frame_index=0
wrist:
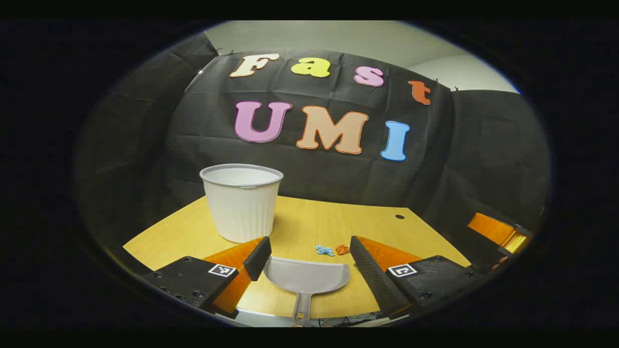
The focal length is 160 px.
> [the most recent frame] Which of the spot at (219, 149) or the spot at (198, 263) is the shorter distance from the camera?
spot at (198, 263)
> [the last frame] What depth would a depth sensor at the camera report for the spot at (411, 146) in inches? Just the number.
26
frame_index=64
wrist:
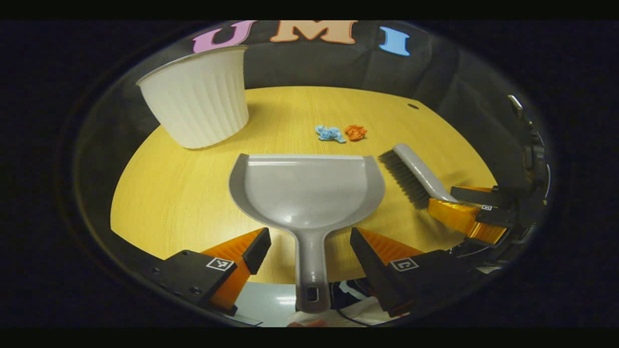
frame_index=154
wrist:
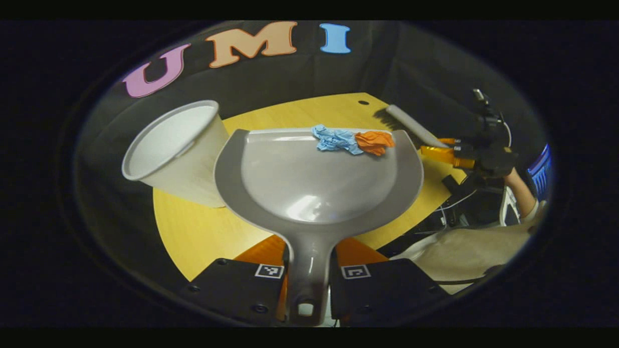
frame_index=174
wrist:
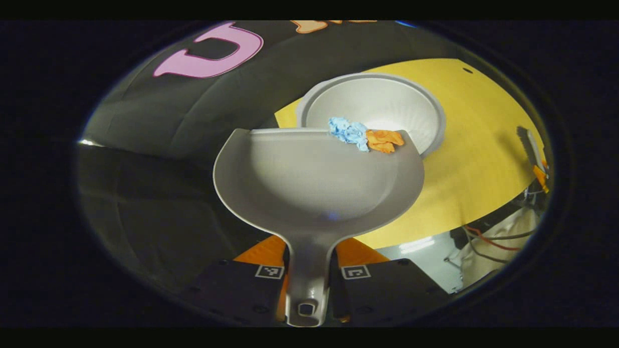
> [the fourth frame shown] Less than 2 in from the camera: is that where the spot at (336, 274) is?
No
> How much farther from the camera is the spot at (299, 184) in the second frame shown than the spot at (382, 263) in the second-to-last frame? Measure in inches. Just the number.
7
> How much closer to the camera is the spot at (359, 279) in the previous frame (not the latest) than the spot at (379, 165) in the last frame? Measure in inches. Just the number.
4
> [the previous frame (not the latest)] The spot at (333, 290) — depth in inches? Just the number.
2
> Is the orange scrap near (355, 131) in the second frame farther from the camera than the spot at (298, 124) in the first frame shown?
No
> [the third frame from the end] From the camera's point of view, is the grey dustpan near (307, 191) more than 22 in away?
No
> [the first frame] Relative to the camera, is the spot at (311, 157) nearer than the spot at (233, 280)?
No
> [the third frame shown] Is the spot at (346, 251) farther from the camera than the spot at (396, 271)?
Yes
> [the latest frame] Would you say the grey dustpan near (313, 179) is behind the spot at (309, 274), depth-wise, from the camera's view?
Yes
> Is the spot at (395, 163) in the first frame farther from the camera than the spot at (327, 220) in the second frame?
Yes
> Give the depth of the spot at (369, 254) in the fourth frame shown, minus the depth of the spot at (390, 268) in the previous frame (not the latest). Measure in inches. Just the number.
1
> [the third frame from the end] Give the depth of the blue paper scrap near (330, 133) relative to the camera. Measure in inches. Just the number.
14
